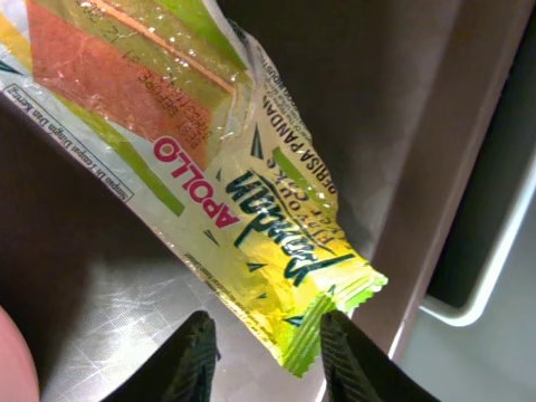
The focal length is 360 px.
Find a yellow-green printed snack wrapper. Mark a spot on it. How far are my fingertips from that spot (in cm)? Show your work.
Where the fingertips would meet: at (260, 330), depth ≈ 9.5 cm
Yellow-green printed snack wrapper: at (143, 82), depth ≈ 8.9 cm
Forward = object depth − fingertip depth = 8.9 − 9.5 = -0.6 cm
Right of the fingertips ≈ -2.9 cm
Down from the fingertips ≈ -6.3 cm
Distance = √(forward² + right² + down²) = √((-0.6)² + (-2.9)² + (-6.3)²) = 7.0 cm
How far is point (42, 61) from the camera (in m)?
0.079
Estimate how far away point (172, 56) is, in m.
0.089
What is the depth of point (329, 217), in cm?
10.4
